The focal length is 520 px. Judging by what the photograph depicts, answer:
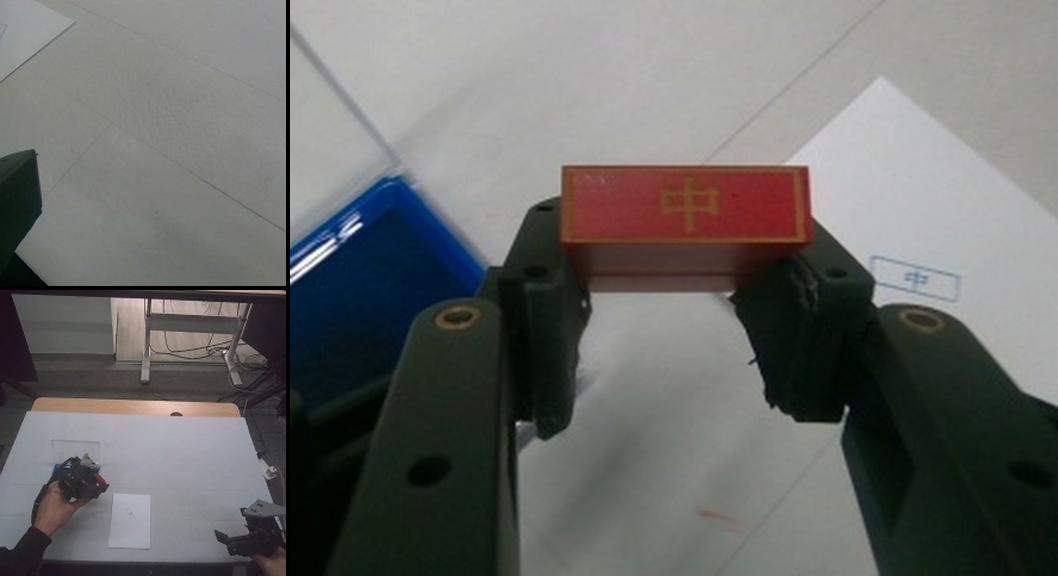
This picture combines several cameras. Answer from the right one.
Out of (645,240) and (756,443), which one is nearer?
(645,240)

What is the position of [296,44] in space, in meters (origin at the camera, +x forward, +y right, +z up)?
(0.180, -0.140, 0.091)

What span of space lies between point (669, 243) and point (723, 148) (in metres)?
0.118

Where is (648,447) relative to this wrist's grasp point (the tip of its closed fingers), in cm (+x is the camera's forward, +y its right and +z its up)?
(4.9, -0.2, -5.2)

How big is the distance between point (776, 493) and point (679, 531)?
0.030 m

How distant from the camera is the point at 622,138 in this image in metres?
0.184

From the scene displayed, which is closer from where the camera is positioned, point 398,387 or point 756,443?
point 398,387

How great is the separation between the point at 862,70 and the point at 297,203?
208 mm

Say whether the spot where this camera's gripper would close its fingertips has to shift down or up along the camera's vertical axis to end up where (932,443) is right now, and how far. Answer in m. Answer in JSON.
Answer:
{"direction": "down", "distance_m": 0.022}

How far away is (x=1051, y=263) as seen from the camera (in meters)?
0.189

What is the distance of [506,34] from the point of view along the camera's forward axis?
191 mm

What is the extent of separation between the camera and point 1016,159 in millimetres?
200

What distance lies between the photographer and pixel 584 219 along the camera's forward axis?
7.8cm

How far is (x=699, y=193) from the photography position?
7.9 cm

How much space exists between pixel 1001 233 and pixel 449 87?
20.2cm

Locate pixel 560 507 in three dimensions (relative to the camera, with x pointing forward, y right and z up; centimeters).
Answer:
(14.8, -3.3, -6.4)

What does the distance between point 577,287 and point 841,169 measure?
130 mm

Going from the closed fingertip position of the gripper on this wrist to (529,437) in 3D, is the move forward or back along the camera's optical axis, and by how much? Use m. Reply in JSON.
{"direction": "forward", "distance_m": 0.045}

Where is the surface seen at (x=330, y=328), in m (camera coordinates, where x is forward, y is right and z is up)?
(0.141, -0.099, -0.011)

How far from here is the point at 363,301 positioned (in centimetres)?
14.4

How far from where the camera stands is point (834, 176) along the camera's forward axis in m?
0.188

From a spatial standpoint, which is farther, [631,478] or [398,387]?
[631,478]

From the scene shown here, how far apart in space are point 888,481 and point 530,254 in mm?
62

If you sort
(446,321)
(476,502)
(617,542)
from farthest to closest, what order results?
1. (617,542)
2. (446,321)
3. (476,502)

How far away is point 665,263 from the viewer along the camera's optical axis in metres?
0.089

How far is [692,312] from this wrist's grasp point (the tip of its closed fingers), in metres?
0.064

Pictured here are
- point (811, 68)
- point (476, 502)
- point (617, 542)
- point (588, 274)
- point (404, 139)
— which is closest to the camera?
point (476, 502)
